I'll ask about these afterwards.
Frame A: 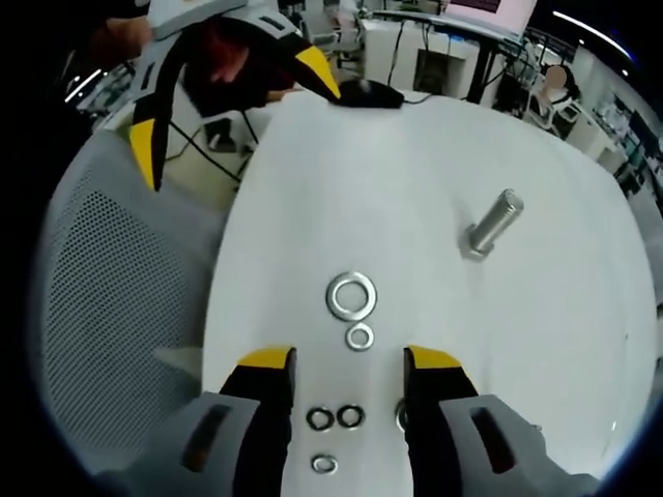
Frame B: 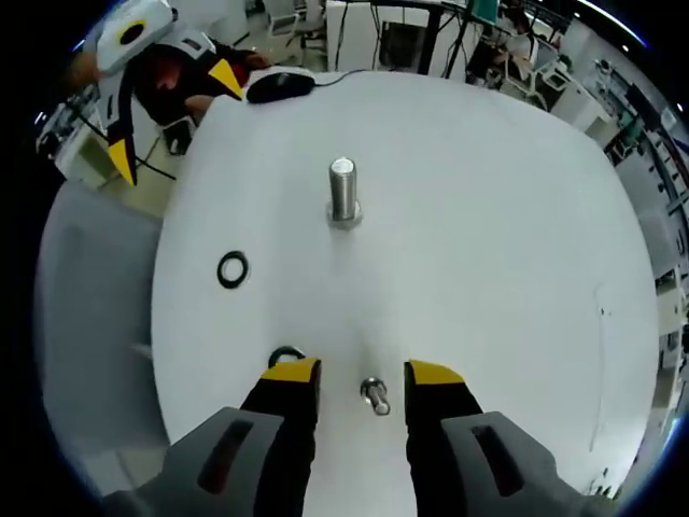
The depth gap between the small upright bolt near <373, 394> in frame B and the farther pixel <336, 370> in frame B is 34 mm.
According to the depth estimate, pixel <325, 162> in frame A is 219 mm from the camera.
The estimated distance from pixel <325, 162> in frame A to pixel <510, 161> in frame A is 260 mm.
